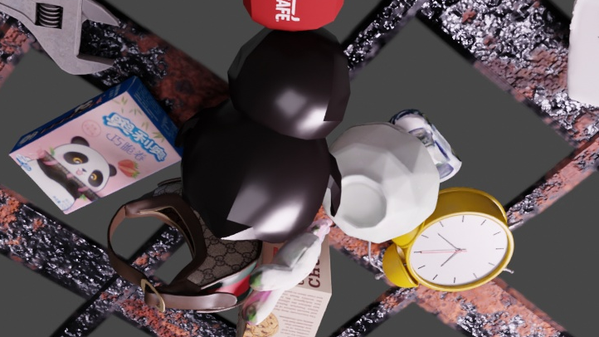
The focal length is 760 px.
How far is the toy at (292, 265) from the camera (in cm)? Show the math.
Opposite edges: (242, 312), (331, 224)
Real span ~ 11.5 cm
Span in pixels = sqrt((331 - 242)**2 + (312 - 224)**2) = 125 px
Depth = focal length * real span / span in pixels = 760 * 11.5 / 125 = 69.9 cm
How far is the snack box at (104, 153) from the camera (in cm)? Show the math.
Opposite edges: (35, 183), (166, 112)
Real span ~ 14.4 cm
Span in pixels = sqrt((166 - 35)**2 + (183 - 112)**2) = 149 px
Depth = focal length * real span / span in pixels = 760 * 14.4 / 149 = 73.4 cm
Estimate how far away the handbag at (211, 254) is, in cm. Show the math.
Opposite edges: (120, 206), (242, 301)
Real span ~ 14.6 cm
Span in pixels = sqrt((242 - 120)**2 + (301 - 206)**2) = 155 px
Depth = focal length * real span / span in pixels = 760 * 14.6 / 155 = 71.6 cm
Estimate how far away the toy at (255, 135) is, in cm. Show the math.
Opposite edges: (266, 28), (266, 242)
Real span ~ 18.3 cm
Span in pixels = 242 - 28 = 214 px
Depth = focal length * real span / span in pixels = 760 * 18.3 / 214 = 65.0 cm
